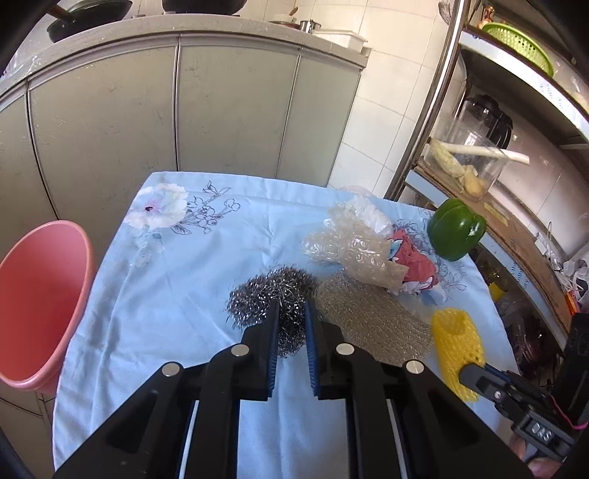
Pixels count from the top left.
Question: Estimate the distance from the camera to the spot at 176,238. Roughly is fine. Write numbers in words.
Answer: Two hundred fourteen millimetres.

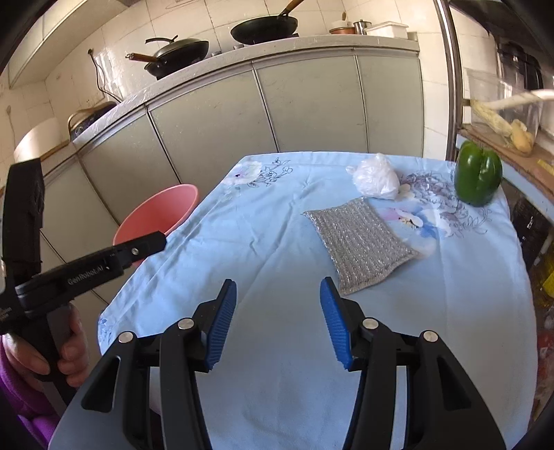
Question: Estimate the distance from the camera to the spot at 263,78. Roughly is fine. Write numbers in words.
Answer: Five hundred eighty-nine millimetres.

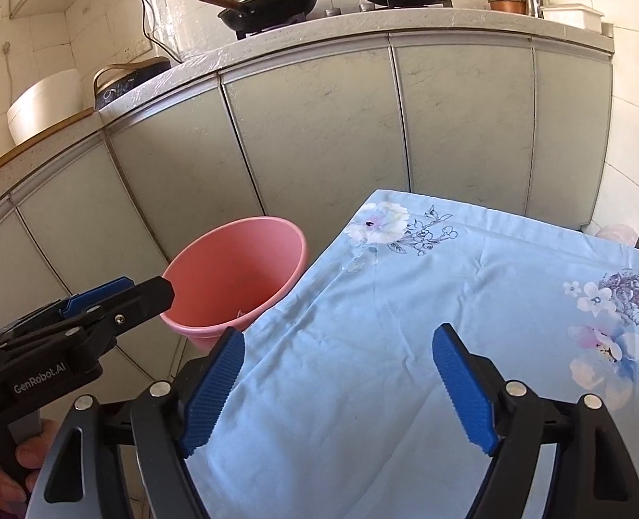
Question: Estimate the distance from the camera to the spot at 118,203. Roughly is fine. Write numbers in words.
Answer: Six hundred sixty-nine millimetres.

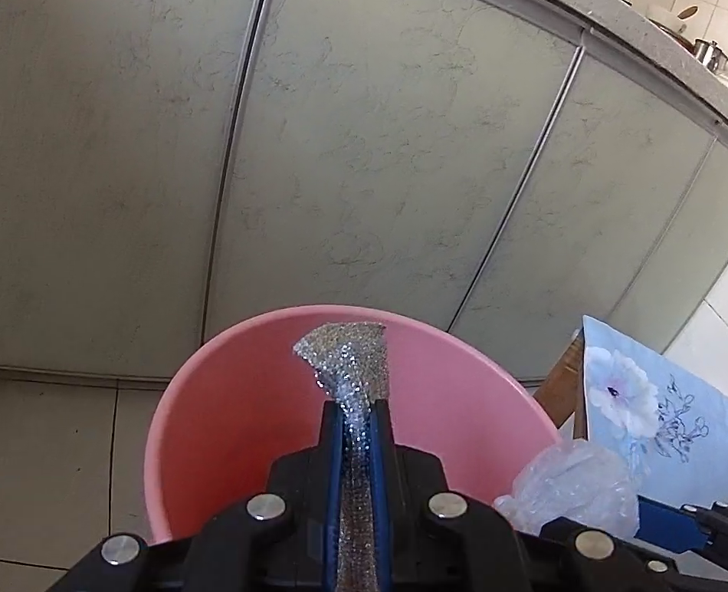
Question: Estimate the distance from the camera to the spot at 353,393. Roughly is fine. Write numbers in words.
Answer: One hundred twenty-one millimetres.

